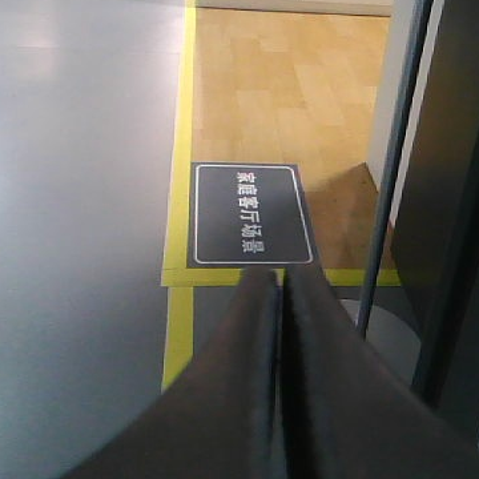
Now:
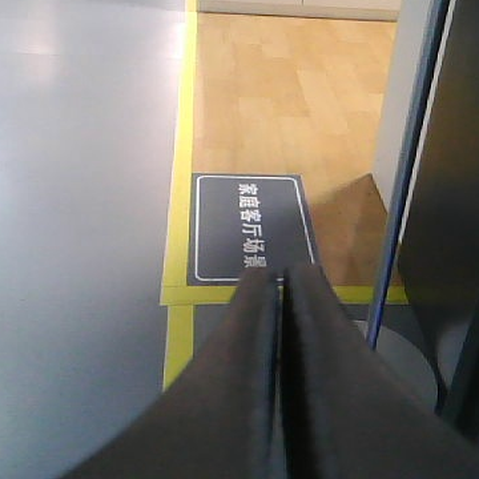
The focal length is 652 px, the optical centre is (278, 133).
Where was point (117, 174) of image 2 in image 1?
[118, 164]
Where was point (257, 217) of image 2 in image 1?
[255, 204]
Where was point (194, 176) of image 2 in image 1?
[194, 165]
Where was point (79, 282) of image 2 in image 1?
[81, 266]
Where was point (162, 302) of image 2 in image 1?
[163, 284]
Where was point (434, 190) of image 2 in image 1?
[424, 175]
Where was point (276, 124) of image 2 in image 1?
[273, 116]
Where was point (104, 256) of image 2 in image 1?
[106, 241]
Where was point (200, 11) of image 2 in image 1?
[199, 6]
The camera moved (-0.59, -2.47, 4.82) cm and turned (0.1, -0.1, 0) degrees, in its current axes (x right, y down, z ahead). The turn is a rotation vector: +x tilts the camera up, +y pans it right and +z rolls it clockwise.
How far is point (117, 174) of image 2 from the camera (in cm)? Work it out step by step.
Same point in image 1: (118, 164)
Lens distortion: small
Corrected for the turn = (118, 164) rotated by (-0.1, 0.1, 0) degrees = (119, 165)
Disparity in y = 165 - 174 = -9 px, too small to triangulate
Depth: about 183.9 cm
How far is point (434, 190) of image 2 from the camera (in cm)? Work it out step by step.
Same point in image 1: (424, 175)
Lens distortion: small
Corrected for the turn = (424, 175) rotated by (-0.1, 0.1, 0) degrees = (425, 176)
Disparity in y = 176 - 190 = -14 px
Pixels from centre = 176 - 133 = 43 px
Depth = (focal length * move down - pixels from centre * move ahead) / disparity = (652 * (-2.47) - 43 * 4.82) / (-14) = (-1610.44 - 207.26) / (-14) = -1817.7 / (-14) = 129.8 cm
